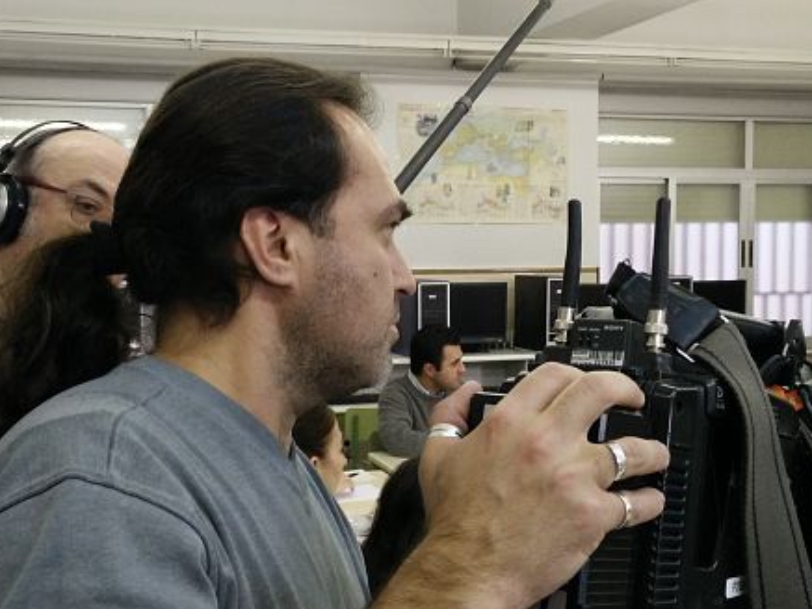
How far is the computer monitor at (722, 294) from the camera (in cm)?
752.3
